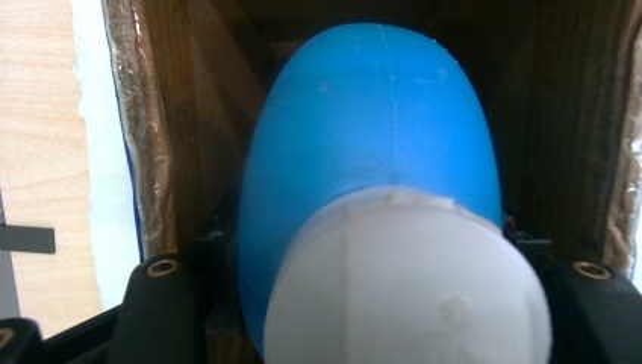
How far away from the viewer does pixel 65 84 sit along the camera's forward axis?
23.7 cm

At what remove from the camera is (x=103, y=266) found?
24.5 centimetres

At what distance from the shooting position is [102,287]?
0.247m

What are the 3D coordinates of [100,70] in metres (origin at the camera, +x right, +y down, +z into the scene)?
(-0.150, -0.076, 0.222)

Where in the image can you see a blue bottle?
(371, 114)

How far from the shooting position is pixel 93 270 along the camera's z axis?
261 mm

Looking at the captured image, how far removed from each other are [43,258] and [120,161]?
0.114 meters

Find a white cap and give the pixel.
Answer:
[409,279]

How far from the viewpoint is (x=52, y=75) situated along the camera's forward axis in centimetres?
23.6

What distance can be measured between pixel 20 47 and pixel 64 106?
0.049 metres

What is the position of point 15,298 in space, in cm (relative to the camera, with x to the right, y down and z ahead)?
(-25.0, 9.5, 26.8)

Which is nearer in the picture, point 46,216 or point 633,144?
point 633,144

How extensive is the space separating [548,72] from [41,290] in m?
0.358

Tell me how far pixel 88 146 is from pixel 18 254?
118mm

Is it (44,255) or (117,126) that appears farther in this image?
(44,255)

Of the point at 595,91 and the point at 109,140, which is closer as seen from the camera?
the point at 595,91

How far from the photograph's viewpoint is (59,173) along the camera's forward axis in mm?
249

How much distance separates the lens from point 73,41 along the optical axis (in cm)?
23.0

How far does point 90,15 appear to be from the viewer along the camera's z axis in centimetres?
21.7
